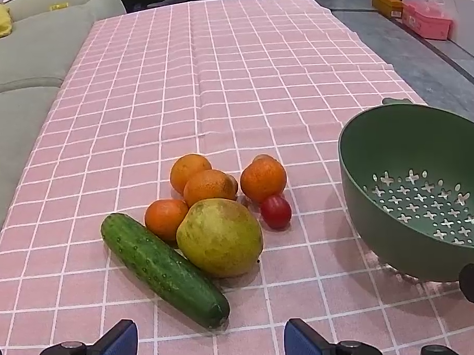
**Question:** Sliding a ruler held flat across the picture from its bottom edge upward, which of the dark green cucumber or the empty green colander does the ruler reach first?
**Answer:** the dark green cucumber

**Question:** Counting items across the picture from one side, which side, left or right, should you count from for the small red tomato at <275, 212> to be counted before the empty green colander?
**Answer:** left

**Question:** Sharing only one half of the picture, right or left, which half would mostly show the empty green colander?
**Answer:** right

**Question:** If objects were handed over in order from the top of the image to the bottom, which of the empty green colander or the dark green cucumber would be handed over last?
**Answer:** the dark green cucumber

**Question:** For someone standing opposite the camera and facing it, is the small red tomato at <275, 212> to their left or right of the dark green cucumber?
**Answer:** left

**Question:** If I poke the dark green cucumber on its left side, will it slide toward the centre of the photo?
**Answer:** yes

